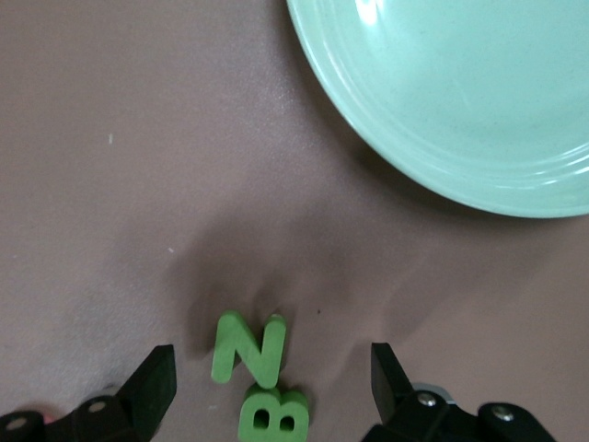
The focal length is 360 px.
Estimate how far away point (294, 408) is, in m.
0.159
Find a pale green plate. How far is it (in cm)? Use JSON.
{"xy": [467, 91], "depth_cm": 14.9}
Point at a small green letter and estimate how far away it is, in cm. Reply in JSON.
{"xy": [271, 418], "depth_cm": 15.9}
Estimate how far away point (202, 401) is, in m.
0.164
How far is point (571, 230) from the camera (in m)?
0.162
